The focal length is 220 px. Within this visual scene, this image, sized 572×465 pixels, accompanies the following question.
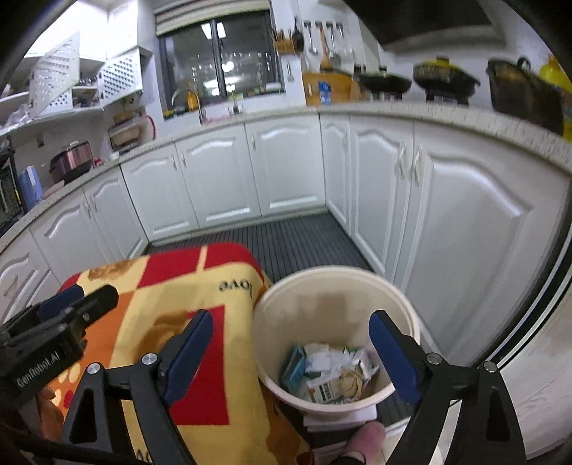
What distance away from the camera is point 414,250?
61.3 cm

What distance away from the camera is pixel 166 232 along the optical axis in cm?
147.4

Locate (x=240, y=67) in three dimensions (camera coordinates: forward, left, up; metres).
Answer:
(1.390, 0.414, 1.643)

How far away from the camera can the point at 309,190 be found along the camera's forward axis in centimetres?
148.8

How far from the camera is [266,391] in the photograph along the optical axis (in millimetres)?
250

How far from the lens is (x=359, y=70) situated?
42.04 inches

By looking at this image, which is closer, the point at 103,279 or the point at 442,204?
the point at 103,279

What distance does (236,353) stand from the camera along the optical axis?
0.737 ft

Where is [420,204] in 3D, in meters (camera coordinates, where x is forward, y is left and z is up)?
(0.533, -0.375, 0.142)

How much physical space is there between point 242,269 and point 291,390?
0.277 meters

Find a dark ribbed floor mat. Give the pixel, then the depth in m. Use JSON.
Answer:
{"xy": [272, 240], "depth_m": 1.372}

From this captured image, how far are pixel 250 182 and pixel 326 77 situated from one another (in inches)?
38.23

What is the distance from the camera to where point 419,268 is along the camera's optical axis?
23.54 inches

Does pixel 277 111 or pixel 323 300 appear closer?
pixel 323 300

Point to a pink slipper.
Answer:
[365, 444]

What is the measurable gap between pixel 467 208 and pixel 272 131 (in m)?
1.182

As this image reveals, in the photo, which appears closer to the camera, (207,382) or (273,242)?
(207,382)

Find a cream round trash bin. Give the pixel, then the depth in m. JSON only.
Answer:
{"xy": [333, 286], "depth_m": 0.423}

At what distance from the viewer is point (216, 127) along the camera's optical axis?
1136mm

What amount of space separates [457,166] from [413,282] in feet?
1.362
